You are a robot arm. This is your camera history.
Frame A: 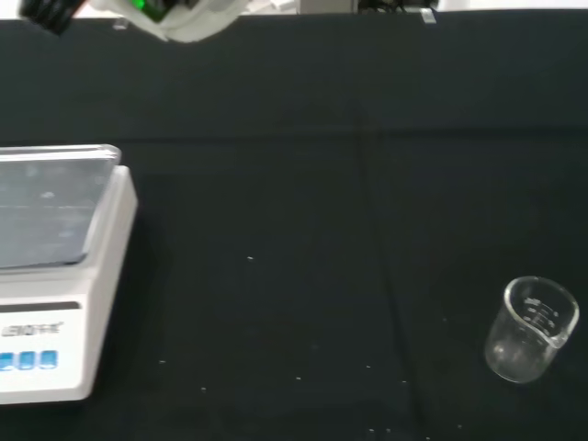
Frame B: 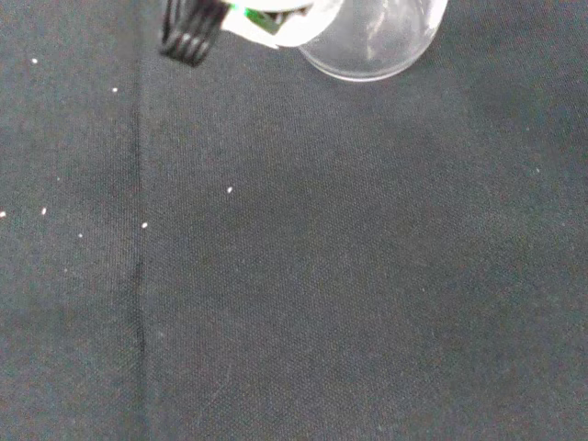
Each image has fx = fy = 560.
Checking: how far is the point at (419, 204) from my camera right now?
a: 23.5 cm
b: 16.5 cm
b

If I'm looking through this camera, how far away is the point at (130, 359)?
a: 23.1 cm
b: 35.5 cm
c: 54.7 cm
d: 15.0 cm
d

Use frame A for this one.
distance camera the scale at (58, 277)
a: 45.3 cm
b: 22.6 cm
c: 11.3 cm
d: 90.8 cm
a

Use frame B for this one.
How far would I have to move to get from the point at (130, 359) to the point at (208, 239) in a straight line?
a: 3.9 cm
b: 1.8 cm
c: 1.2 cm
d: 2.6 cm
a

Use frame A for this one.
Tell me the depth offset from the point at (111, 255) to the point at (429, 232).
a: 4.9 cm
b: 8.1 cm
b

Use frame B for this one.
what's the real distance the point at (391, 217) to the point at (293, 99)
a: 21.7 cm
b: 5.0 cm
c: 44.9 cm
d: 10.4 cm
b

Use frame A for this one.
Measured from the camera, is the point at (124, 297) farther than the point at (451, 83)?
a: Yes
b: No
b

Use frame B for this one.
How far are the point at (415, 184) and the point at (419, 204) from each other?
0.7 cm

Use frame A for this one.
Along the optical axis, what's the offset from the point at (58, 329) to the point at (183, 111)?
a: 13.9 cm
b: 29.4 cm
b

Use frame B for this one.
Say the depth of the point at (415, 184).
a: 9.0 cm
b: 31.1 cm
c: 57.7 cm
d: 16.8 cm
d

